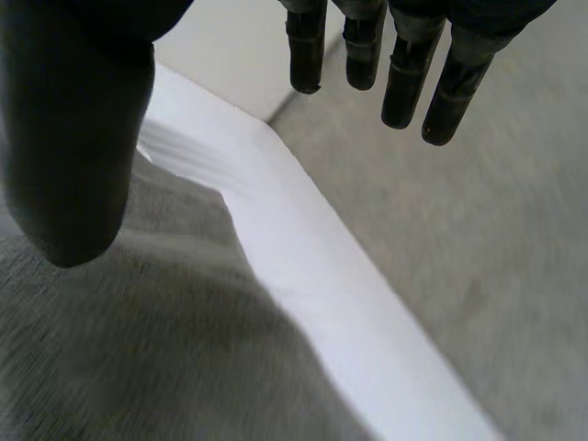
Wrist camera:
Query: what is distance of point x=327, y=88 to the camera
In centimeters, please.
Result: 82.4 centimeters
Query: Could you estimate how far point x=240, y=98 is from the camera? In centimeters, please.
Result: 81.4 centimeters
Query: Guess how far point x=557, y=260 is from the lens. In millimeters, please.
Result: 519 millimeters
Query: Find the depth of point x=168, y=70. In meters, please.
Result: 0.680 meters
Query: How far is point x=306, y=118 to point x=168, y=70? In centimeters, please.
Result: 31.8 centimeters
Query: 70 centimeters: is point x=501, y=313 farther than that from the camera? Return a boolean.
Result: false
